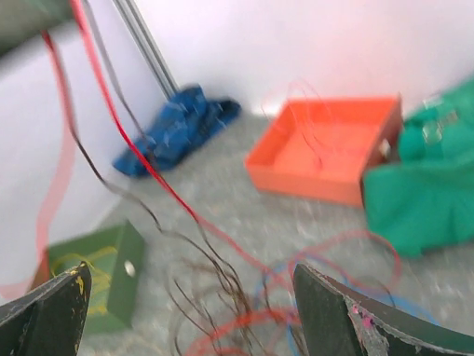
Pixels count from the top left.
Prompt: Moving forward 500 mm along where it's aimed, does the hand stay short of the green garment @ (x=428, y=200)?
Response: No.

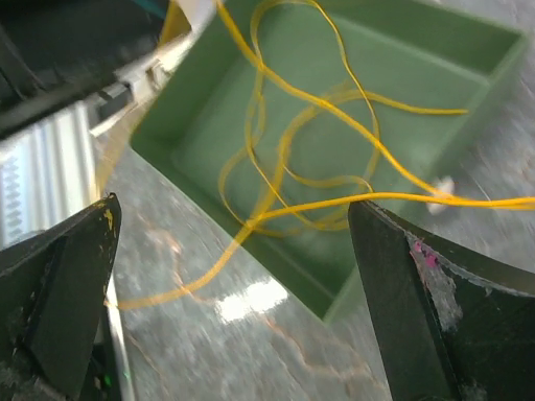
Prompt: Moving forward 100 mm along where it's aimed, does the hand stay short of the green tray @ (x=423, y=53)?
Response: Yes.

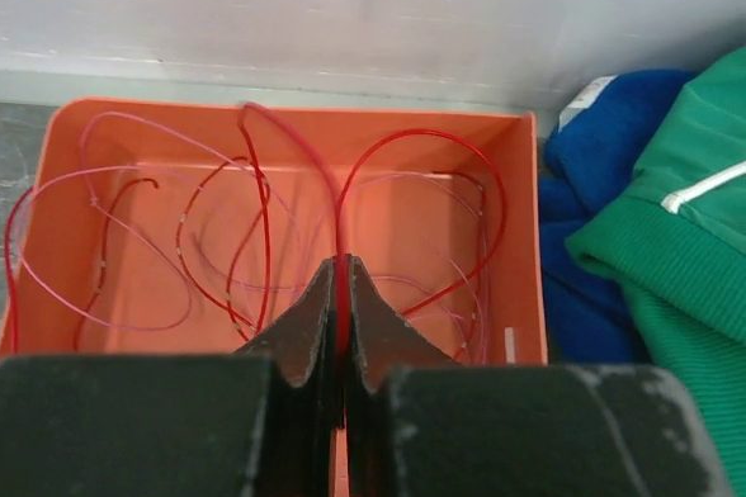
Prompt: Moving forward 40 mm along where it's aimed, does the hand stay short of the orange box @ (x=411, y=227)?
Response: Yes.

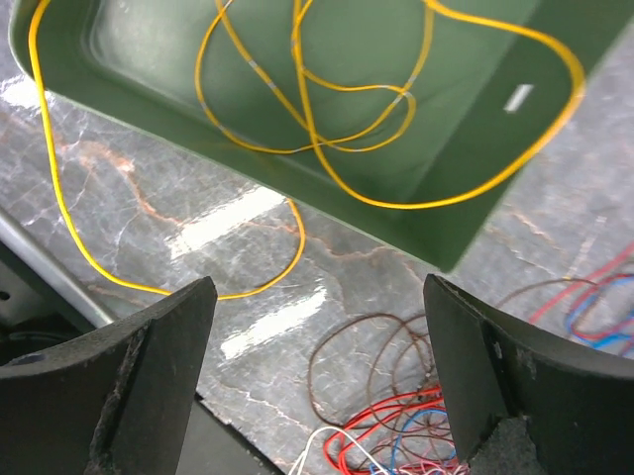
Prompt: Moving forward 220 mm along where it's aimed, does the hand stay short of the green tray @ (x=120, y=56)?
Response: No.

